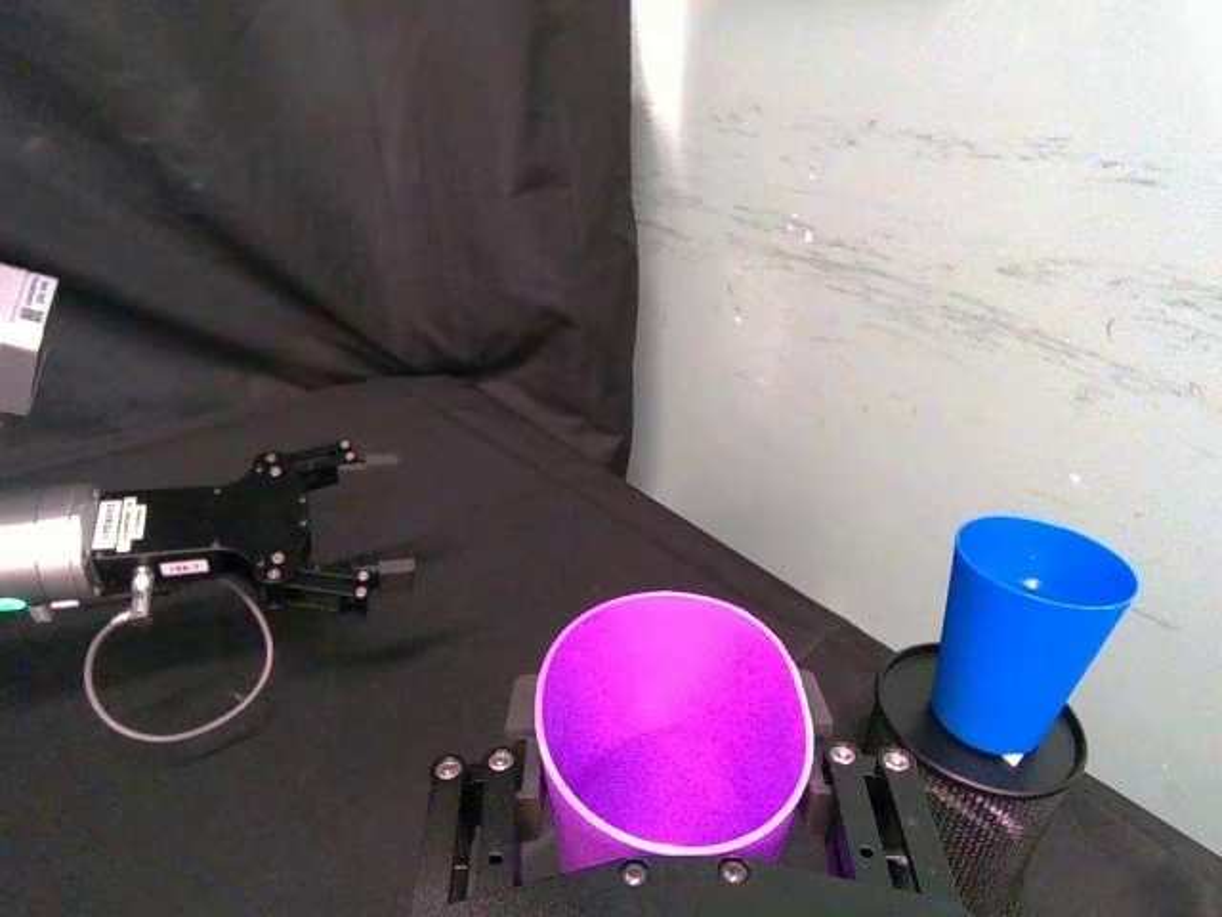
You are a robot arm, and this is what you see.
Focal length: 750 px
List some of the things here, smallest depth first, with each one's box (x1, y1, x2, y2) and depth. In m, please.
blue plastic cup: [932, 516, 1138, 755]; 0.260 m
black mesh cylinder: [865, 644, 1086, 917]; 0.291 m

